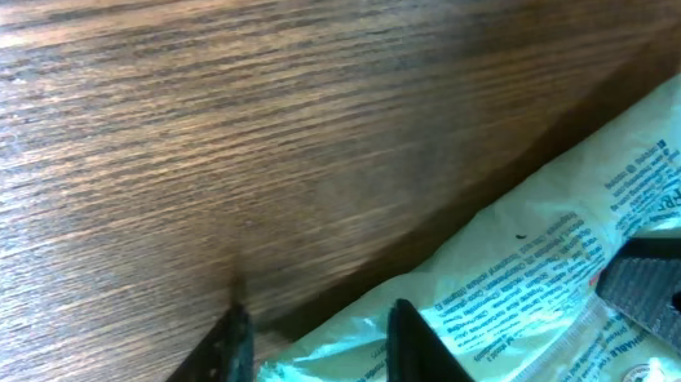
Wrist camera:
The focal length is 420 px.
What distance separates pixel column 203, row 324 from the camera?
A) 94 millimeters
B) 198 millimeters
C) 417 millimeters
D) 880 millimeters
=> A) 94 millimeters
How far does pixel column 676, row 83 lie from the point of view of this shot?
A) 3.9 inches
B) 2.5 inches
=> A) 3.9 inches
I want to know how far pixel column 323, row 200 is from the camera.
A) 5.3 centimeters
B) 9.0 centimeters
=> B) 9.0 centimeters
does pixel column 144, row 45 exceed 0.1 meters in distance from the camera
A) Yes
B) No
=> B) No
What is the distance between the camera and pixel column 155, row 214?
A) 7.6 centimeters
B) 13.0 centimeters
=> A) 7.6 centimeters
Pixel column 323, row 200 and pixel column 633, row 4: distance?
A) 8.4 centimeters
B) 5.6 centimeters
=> A) 8.4 centimeters
